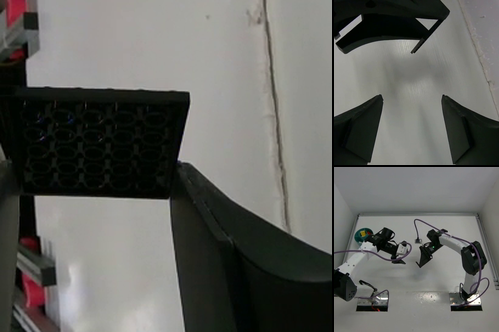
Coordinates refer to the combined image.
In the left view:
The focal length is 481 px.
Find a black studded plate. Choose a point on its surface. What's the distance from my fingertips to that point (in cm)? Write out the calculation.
Where the fingertips would meet: at (97, 175), depth ≈ 14.9 cm
Black studded plate: at (97, 142), depth ≈ 13.3 cm
Forward = object depth − fingertip depth = 13.3 − 14.9 = -1.6 cm
Right of the fingertips ≈ 0.1 cm
Down from the fingertips ≈ -1.1 cm
Distance = √(forward² + right² + down²) = √((-1.6)² + 0.1² + (-1.1)²) = 1.9 cm
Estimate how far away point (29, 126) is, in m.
0.131
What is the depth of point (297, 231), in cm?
30.6
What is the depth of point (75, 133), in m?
0.132
